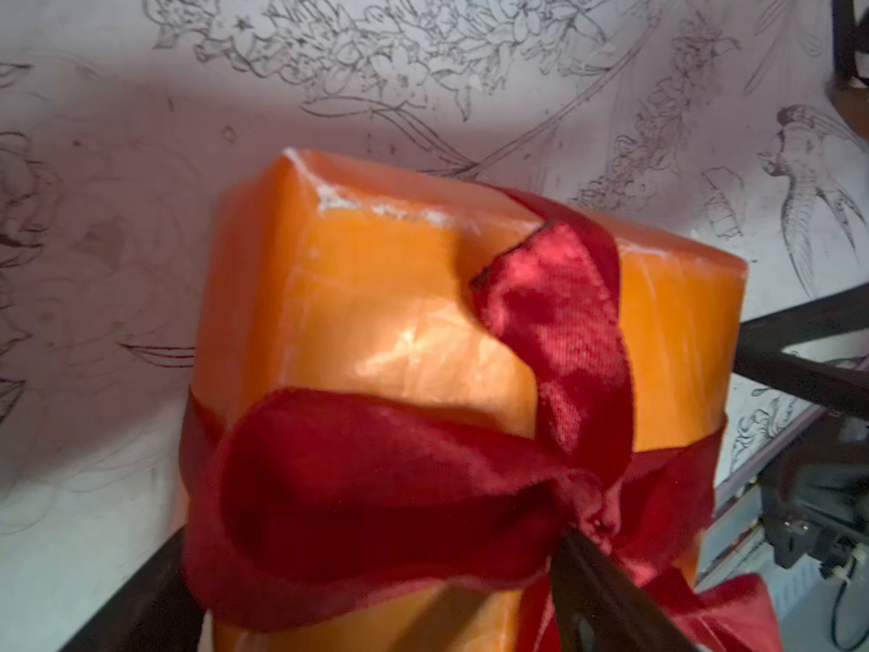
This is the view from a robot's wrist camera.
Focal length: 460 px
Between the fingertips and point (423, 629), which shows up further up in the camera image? the fingertips
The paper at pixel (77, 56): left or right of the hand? left
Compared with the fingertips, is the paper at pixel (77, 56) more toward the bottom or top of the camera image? top
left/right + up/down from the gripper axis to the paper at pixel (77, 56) left by 8.2 cm, up by 8.6 cm
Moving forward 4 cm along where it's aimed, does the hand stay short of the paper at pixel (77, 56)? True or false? true
